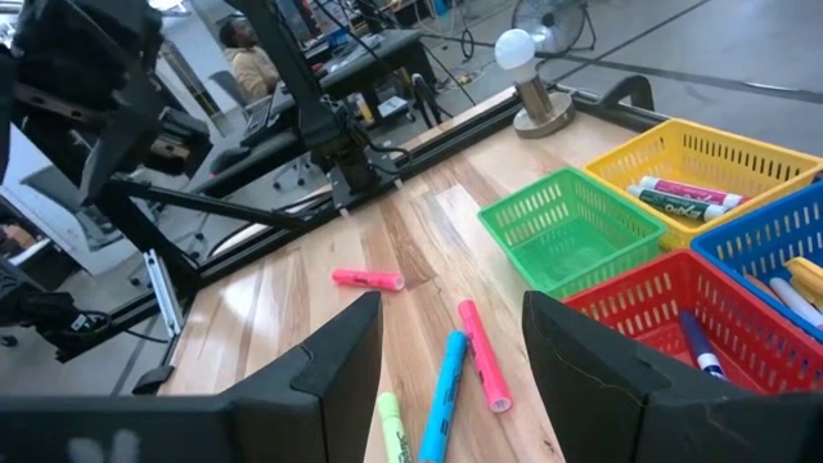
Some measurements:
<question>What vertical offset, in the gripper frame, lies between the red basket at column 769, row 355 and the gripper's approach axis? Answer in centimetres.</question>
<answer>down 10</answer>
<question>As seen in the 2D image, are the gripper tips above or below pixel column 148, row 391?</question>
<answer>above</answer>
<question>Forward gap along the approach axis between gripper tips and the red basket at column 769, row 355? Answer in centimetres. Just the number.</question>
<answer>11</answer>
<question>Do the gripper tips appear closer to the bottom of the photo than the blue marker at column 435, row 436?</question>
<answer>no</answer>
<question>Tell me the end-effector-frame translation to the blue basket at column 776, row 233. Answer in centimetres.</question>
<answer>right 25; down 5; forward 18</answer>
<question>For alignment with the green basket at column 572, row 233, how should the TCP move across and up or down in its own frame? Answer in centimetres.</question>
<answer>right 16; down 10</answer>
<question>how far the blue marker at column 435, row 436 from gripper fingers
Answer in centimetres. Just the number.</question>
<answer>24</answer>
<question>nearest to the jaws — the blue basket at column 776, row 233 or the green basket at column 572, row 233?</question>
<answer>blue basket</answer>
